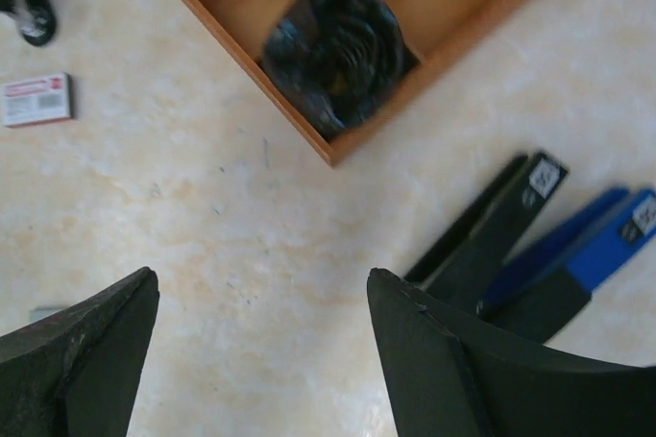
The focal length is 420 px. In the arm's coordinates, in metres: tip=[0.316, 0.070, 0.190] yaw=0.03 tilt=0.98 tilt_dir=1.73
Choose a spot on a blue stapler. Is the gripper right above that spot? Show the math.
Blue stapler: at (589, 244)
Spot straight below the gripper: (312, 266)
Gap right in the image ≈ 0.168 m
Gap up in the image ≈ 0.014 m
Image right, in the arm's axes = (cos(yaw), sin(yaw)) = (cos(0.03), sin(0.03)) = (1.000, 0.030)
Image up, in the arm's axes = (-sin(yaw), cos(yaw)) = (-0.030, 1.000)
Move = gap right × image right + gap up × image up = 0.168 × (1.000, 0.030) + 0.014 × (-0.030, 1.000) = (0.168, 0.019) m
New position = tip + move = (0.316, 0.070) + (0.168, 0.019) = (0.484, 0.089) m
Length of the move = √(0.168² + 0.019²) = 0.169 m
Lined up (within 0.02 m)? 0.169 ≥ 0.02, so no
